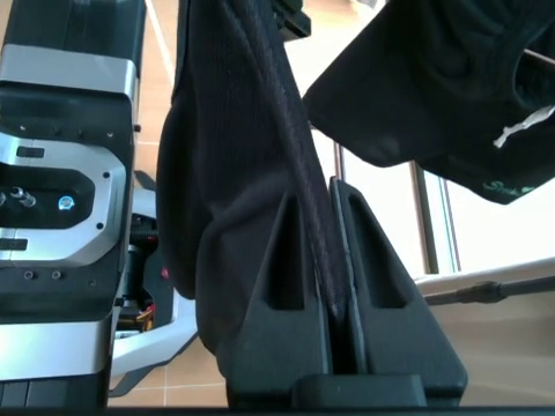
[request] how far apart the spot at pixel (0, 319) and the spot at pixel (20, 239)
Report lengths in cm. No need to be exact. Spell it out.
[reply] Eight centimetres.
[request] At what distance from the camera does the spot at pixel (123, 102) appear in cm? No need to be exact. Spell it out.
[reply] Forty-seven centimetres.
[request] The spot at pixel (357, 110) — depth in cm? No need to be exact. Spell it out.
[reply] Seventy-two centimetres.
